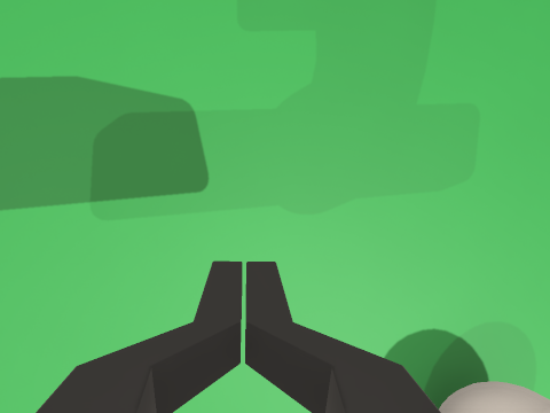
How far away does point (495, 208) sit from the point where this was shot? I need it in cm. Answer in a sentence. Answer: That's 20.8cm.
How far away does point (296, 132) sit from the point where this was shot? I need it in cm. Answer in a sentence. Answer: That's 17.4cm.
How far away does point (84, 103) sit from the point where this was shot? I need it in cm. Answer in a sentence. Answer: That's 14.8cm.
How far away does point (67, 179) sit from the point where this was shot? I need it in cm. Answer in a sentence. Answer: That's 14.7cm.
How far away does point (197, 10) sit from the point where this was shot? I need it in cm. Answer in a sentence. Answer: That's 16.0cm.
How far away does point (252, 127) sit from the point where this was shot? I need it in cm. Answer in a sentence. Answer: That's 16.8cm.
Is point (41, 353) less than 30cm away from where the picture was taken? Yes or no? Answer: Yes.
